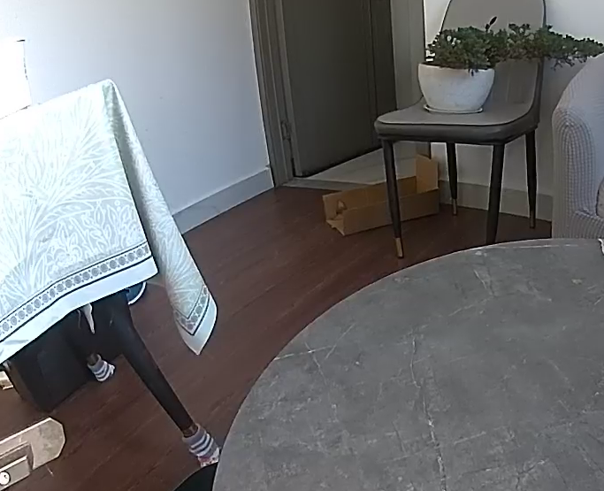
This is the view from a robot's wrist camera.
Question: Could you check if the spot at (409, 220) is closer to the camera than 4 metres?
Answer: Yes.

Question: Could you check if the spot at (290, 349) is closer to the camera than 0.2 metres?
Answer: No.

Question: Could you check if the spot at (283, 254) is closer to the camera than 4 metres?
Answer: Yes.

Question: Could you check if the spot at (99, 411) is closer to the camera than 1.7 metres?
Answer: Yes.

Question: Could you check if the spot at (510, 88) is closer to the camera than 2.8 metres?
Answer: Yes.

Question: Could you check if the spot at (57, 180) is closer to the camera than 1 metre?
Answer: Yes.

